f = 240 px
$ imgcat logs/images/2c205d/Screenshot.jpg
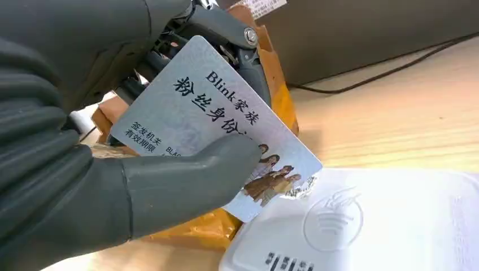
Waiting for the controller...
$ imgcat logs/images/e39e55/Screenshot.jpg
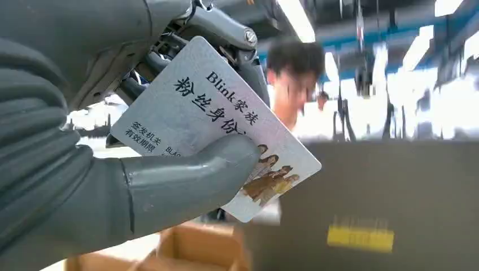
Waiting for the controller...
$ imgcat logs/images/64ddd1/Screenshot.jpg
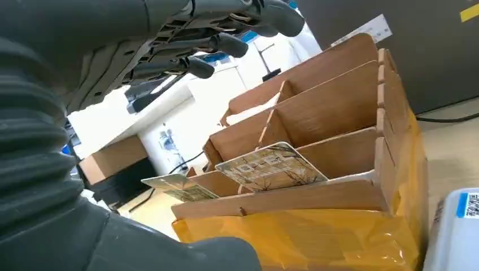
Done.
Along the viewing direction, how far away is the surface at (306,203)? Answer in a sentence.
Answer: The picture puts the surface at (306,203) at a depth of 15.2 cm.
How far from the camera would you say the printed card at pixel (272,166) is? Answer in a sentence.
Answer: The z-distance from the camera to the printed card at pixel (272,166) is 14.2 cm.
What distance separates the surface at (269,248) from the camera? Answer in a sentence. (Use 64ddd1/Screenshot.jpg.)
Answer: The distance between the camera and the surface at (269,248) comes out to 18.9 cm.
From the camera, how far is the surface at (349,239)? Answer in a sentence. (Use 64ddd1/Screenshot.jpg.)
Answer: The camera sees the surface at (349,239) at a depth of 14.5 cm.
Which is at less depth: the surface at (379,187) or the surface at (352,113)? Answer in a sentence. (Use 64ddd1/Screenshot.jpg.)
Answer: Comparing the surface at (379,187) with the surface at (352,113), the nearer to the camera is the surface at (379,187).
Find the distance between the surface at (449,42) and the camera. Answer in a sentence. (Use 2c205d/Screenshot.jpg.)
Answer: From the lens, the surface at (449,42) is about 31.7 cm away.
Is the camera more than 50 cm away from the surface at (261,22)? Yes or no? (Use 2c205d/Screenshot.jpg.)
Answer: No.
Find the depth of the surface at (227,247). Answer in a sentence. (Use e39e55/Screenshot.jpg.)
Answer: From the look of it, the surface at (227,247) is 28.5 cm from the camera.
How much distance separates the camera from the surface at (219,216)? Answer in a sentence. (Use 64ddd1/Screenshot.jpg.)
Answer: The surface at (219,216) has a depth from the camera of 20.9 cm.
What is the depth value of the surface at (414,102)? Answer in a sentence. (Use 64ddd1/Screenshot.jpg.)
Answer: The camera depth at the surface at (414,102) is 34.8 cm.
